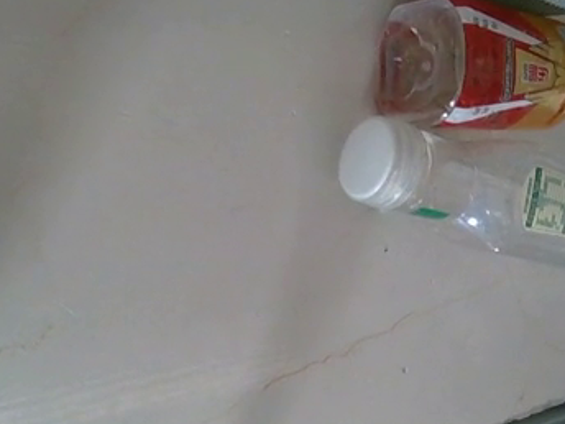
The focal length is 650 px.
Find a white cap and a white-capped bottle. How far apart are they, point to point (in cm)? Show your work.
White cap: at (385, 161), depth ≈ 27.6 cm
White-capped bottle: at (516, 201), depth ≈ 30.2 cm
Difference in the image plane ≈ 6.7 cm
Depth difference = 30.2 - 27.6 = 2.6 cm
Total distance = √(difference in the image plane² + depth difference²) = √(6.7² + 2.6²) = 7.2 cm
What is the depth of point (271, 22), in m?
0.285
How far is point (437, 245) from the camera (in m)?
0.355
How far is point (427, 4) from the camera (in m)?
0.287
